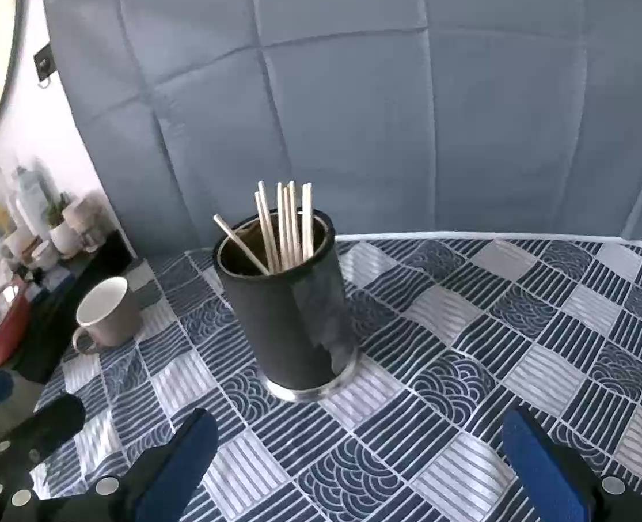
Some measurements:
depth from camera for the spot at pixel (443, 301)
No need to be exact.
It's about 42 cm away.
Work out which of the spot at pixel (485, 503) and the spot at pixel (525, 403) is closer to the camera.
The spot at pixel (485, 503) is nearer.
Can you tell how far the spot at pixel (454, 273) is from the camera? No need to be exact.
It's roughly 47 cm from the lens.
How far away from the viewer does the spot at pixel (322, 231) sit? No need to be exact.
32 cm from the camera.
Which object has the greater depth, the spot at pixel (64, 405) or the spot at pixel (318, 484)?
The spot at pixel (318, 484) is the more distant one.
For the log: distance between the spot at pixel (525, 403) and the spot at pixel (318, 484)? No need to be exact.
approx 22 cm
